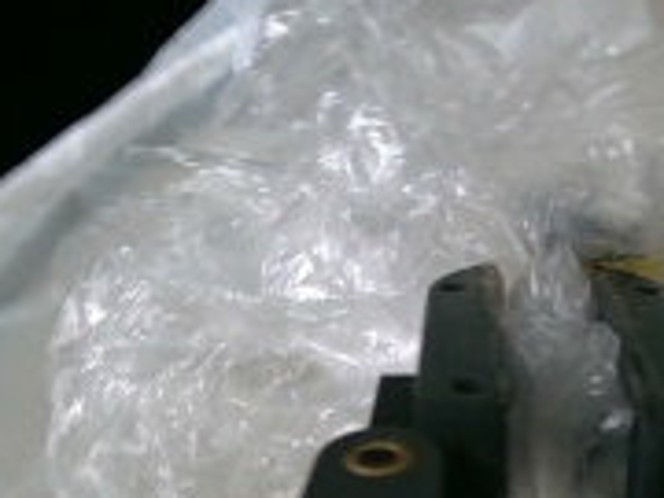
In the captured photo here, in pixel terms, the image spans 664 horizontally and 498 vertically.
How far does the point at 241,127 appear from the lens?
0.185 metres

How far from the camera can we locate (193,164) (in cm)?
18.3

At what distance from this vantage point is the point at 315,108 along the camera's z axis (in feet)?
0.604

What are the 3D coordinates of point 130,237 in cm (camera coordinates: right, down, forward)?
(-4.1, -0.2, 17.7)

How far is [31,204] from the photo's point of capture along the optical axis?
16.8 centimetres

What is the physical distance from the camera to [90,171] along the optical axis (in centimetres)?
17.5

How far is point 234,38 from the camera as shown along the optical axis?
0.185 metres

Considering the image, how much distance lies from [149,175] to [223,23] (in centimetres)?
3.8

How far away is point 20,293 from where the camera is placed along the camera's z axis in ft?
0.521

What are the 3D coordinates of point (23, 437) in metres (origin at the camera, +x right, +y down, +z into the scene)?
(-0.048, 0.030, 0.135)

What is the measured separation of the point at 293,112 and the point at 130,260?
0.154 ft

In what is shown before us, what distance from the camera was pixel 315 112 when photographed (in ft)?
0.604

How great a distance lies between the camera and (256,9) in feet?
0.617

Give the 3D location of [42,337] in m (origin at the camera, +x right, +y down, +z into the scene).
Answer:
(-0.052, 0.017, 0.156)
